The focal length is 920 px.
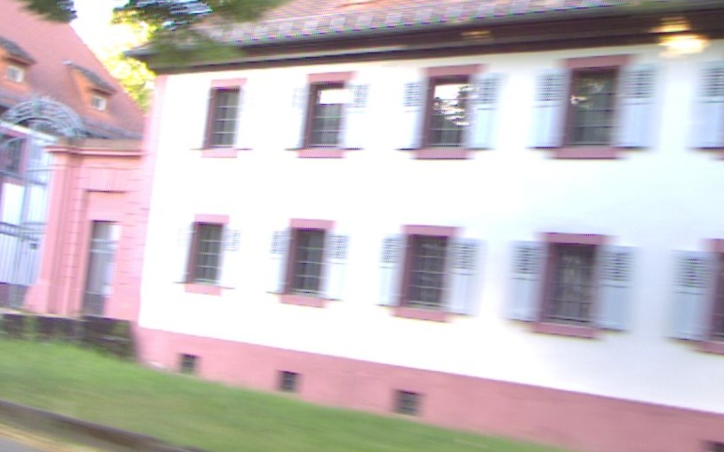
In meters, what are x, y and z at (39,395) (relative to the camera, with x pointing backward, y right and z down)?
(-11.59, -3.81, 1.99)

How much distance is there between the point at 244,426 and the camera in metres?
11.3

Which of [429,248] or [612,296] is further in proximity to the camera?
[429,248]

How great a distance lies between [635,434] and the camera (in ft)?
47.3

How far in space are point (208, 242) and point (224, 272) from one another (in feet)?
4.40

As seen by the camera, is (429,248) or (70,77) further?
(70,77)

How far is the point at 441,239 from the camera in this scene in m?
17.6

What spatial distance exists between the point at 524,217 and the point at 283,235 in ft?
19.2

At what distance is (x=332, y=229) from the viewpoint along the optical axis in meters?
19.3

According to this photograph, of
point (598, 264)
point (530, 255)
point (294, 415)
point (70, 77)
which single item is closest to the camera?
point (294, 415)

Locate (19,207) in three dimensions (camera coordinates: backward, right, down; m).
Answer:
(-33.71, -11.47, -0.47)

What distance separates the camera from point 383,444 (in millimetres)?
11052

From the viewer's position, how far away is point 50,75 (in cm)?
3619

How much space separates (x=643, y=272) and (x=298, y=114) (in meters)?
8.59

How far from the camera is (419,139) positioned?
60.0 feet

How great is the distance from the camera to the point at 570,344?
15.5 m

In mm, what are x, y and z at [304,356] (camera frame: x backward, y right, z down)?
(-19163, -1145, 2589)

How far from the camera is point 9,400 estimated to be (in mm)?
10335

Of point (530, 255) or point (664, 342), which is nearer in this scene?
point (664, 342)

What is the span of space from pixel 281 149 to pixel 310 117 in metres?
0.90

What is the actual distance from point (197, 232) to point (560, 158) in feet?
30.5

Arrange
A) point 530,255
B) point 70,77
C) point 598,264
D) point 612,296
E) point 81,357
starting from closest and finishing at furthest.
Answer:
point 612,296 < point 530,255 < point 598,264 < point 81,357 < point 70,77

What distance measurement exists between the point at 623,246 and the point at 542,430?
11.0ft
